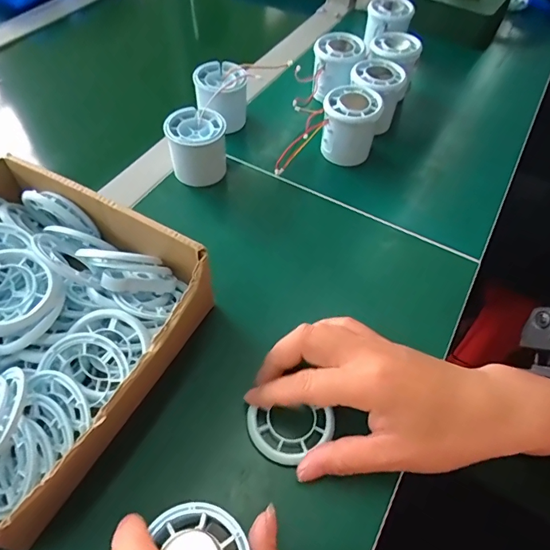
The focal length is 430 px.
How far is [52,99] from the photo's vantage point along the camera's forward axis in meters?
0.925

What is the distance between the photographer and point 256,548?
8.41 inches

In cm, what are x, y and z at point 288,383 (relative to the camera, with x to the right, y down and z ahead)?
(0.8, 6.8, 26.9)

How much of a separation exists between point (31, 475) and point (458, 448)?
23.4 centimetres

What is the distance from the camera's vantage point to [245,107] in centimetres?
46.8

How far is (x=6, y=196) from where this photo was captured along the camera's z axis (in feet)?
1.118

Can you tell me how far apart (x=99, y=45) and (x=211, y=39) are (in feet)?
0.801

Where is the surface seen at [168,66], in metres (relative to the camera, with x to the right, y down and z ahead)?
(-0.227, -0.444, 0.917)

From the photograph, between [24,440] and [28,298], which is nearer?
[24,440]

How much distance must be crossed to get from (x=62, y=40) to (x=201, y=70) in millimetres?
583

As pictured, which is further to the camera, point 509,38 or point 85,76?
point 85,76

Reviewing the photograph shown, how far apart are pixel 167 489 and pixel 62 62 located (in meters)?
0.894

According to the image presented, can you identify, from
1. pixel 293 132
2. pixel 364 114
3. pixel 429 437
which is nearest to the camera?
pixel 429 437

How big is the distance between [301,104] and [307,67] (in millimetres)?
60

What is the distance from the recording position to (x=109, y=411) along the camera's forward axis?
0.225 meters

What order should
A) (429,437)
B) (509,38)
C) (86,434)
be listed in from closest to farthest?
(86,434) < (429,437) < (509,38)

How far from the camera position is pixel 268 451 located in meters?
0.272

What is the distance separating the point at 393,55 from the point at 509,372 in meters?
0.360

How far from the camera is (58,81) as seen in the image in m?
0.901

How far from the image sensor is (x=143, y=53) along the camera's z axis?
2.929 feet

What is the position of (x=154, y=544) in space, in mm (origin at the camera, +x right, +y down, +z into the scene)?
(-54, 122, 194)

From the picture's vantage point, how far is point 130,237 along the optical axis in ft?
1.045

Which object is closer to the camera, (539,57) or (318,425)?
(318,425)
